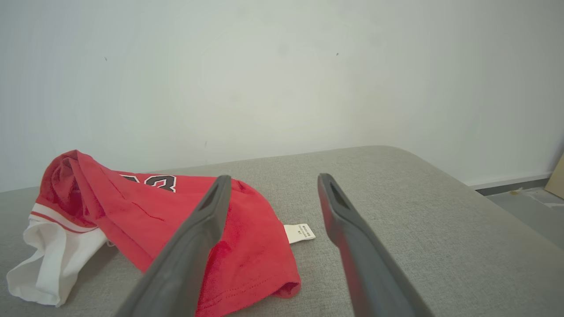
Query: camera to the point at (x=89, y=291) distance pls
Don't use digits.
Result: twenty-one centimetres
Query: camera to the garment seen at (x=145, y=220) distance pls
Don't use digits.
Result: twenty-two centimetres
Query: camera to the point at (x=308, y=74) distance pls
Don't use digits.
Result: fifty-six centimetres
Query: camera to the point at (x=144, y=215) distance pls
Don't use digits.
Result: twenty-two centimetres
